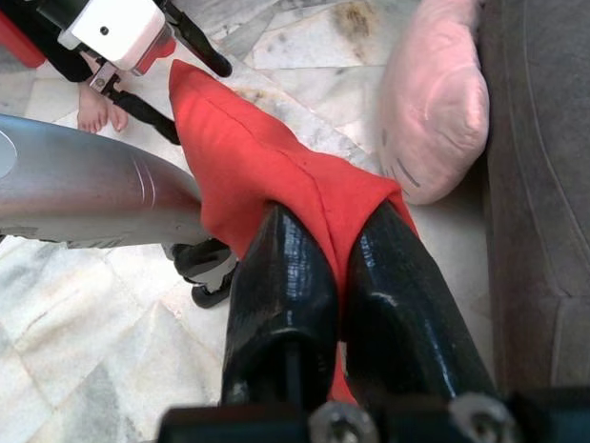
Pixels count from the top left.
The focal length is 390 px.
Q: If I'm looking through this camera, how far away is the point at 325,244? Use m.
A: Around 0.062 metres.
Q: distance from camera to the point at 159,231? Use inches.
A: Approximately 15.3 inches.
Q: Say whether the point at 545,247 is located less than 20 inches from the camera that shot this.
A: yes
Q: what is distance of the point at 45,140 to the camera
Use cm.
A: 27.1 centimetres.
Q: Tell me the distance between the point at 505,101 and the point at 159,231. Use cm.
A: ~45.6 centimetres
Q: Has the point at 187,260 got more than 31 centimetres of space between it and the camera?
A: yes
